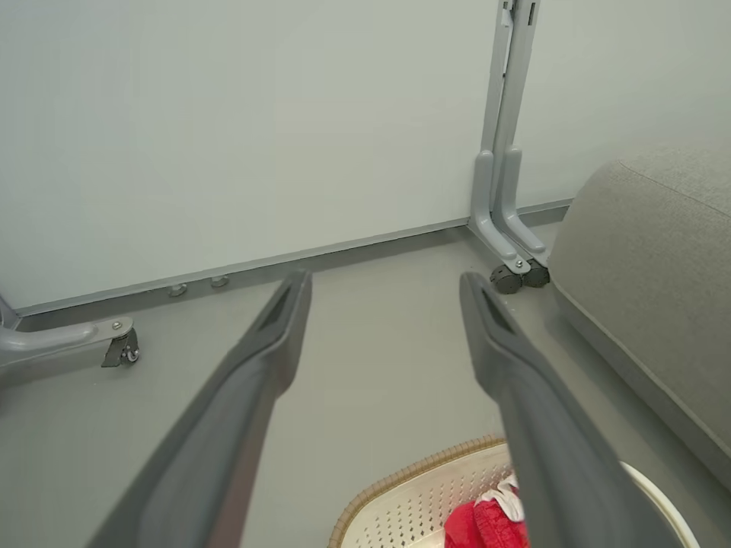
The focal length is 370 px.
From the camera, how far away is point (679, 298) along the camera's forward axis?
1.362 ft

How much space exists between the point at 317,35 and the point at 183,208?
36.5cm

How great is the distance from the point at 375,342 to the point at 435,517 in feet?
1.016

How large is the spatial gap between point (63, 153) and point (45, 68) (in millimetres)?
119

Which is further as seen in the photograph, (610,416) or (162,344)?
(162,344)

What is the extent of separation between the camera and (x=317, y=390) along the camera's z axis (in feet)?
2.028

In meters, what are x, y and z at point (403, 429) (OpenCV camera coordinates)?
(0.058, 0.232, 0.560)

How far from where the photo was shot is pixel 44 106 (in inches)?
20.10

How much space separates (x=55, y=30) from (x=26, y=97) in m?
0.103

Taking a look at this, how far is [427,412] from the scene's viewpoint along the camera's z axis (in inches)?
22.83

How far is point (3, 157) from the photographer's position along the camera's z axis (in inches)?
20.93

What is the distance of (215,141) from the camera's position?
607 millimetres

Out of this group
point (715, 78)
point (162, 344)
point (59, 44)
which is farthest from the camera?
point (715, 78)

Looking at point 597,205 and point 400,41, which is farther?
point 400,41

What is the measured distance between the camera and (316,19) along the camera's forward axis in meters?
0.544

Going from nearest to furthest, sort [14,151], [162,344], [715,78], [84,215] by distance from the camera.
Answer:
[14,151]
[84,215]
[162,344]
[715,78]

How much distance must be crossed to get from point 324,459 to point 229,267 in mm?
415

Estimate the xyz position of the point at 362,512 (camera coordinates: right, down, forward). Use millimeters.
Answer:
(-2, 221, 348)

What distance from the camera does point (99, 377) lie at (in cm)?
65.6

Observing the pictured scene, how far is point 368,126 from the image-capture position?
2.179 ft

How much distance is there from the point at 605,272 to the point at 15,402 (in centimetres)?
96.0

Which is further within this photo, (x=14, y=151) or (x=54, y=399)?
(x=54, y=399)

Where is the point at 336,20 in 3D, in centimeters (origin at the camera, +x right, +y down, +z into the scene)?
(-4.4, -38.7, 55.2)
